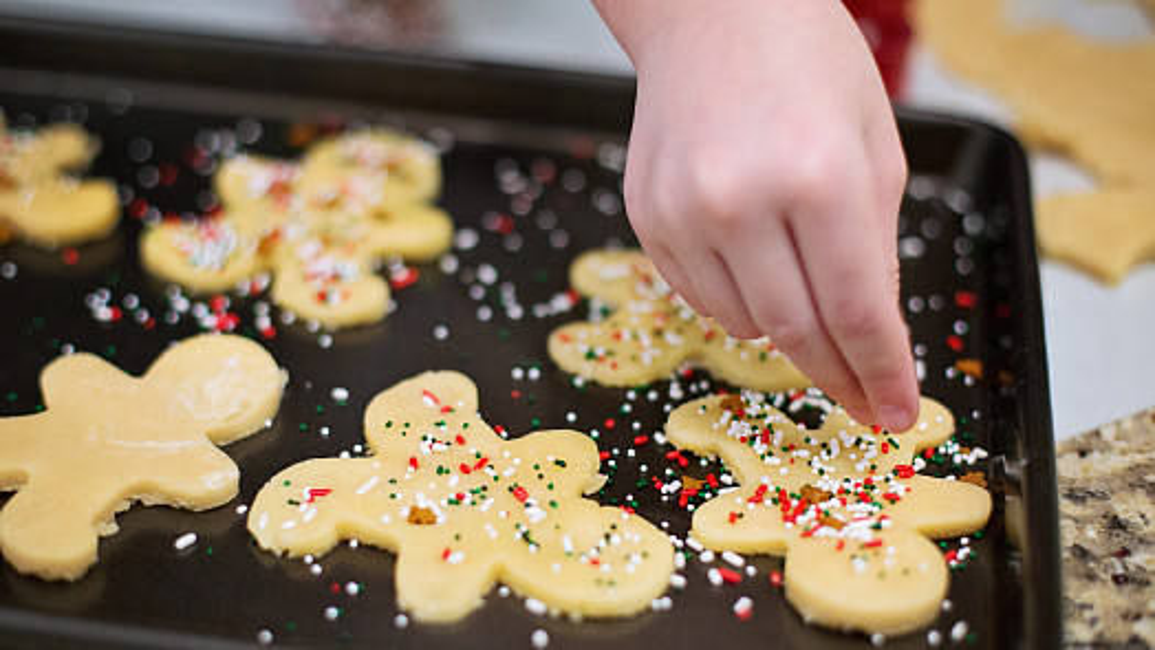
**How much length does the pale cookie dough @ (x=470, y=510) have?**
0.088 m

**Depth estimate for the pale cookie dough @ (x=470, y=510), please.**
0.440 m

